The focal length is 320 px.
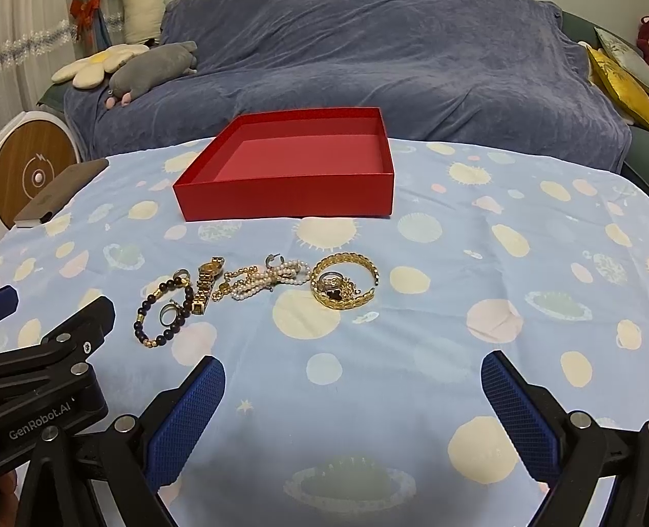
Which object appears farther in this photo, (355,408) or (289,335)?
(289,335)

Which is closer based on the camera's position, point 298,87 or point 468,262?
point 468,262

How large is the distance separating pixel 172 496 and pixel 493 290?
0.956ft

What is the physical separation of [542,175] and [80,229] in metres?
0.703

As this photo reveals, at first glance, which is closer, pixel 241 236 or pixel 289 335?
pixel 289 335

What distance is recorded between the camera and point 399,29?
3.232 ft

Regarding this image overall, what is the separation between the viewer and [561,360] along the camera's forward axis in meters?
0.186

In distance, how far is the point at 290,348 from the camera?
22.1 centimetres

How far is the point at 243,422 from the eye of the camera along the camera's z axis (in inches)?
7.09

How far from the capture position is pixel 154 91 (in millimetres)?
985

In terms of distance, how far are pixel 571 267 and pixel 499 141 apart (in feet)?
2.327

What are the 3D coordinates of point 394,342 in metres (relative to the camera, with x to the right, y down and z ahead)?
(0.050, 0.057, 0.219)

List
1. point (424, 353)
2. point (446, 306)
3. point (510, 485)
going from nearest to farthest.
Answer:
point (510, 485)
point (424, 353)
point (446, 306)

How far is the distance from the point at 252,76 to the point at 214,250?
38.15 inches

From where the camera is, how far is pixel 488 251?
279 millimetres

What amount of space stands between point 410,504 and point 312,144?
47.5cm

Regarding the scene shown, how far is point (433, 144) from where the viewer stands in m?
0.474

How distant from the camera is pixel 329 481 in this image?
0.495 feet

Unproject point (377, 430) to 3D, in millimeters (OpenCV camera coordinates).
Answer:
(31, 103, 173)

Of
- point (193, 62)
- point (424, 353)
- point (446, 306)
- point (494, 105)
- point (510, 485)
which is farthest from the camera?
point (193, 62)

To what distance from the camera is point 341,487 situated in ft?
0.484

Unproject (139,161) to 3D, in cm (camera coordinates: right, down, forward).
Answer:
(-35.9, -19.4, 51.0)

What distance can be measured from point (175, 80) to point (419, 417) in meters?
1.429
